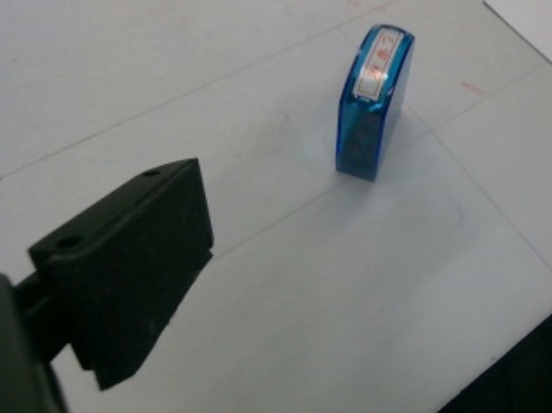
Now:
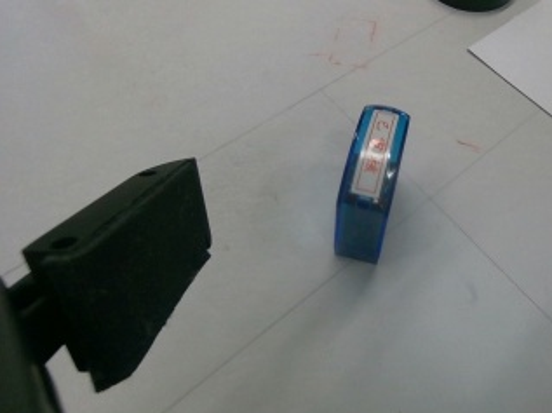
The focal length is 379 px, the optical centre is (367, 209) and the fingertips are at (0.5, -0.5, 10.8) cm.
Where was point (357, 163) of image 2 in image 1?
[360, 70]
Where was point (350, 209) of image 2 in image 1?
[351, 112]
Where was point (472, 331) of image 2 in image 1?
[457, 249]
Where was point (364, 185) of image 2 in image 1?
[365, 88]
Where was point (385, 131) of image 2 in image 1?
[389, 44]
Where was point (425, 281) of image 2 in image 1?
[418, 202]
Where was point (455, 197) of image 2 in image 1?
[455, 132]
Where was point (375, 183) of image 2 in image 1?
[375, 87]
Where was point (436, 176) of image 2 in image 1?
[438, 112]
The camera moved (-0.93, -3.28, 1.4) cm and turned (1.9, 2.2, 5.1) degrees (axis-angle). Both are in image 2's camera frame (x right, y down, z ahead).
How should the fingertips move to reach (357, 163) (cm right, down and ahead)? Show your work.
Match in image 1: (360, 70)
Lens distortion: small
Corrected for the turn = (360, 70) rotated by (-1.9, -2.2, -5.1) degrees = (334, 86)
Parallax in y = 86 - 163 = -77 px
Pixels from centre = 86 - 209 = -123 px
Depth = (focal length × move down - pixels from centre × move ahead) / parallax = (379 × (-3.28) - (-123) × 1.4) / (-77) = (-1243.12 - (-172.2)) / (-77) = -1070.92 / (-77) = 13.9 cm
Right of the camera = (x - centre x) × depth / focal length = (357 - 367) × 13.9 / 379 = -0.4 cm
Down from the camera = (y - centre y) × depth / focal length = (163 - 209) × 13.9 / 379 = -1.7 cm
From the fingertips = (right, down, depth) - fingertips = (-0.4, -1.7, 13.9) - (0.5, -0.5, 10.8) = (-0.9, -1.2, 3.1) cm
Between the fingers? no
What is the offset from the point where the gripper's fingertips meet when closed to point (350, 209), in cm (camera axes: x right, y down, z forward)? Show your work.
Match in image 1: (351, 112)
Lens distortion: small
Corrected for the turn = (351, 112) rotated by (-1.9, -2.2, -5.1) degrees = (329, 127)
Parallax in y = 127 - 209 = -82 px
Pixels from centre = 127 - 209 = -82 px
Depth = (focal length × move down - pixels from centre × move ahead) / parallax = (379 × (-3.28) - (-82) × 1.4) / (-82) = (-1243.12 - (-114.8)) / (-82) = -1128.32 / (-82) = 13.8 cm
Right of the camera = (x - centre x) × depth / focal length = (350 - 367) × 13.8 / 379 = -0.6 cm
Down from the camera = (y - centre y) × depth / focal length = (209 - 209) × 13.8 / 379 = 0.0 cm
From the fingertips = (right, down, depth) - fingertips = (-0.6, 0.0, 13.8) - (0.5, -0.5, 10.8) = (-1.1, 0.5, 3.0) cm
Between the fingers? no
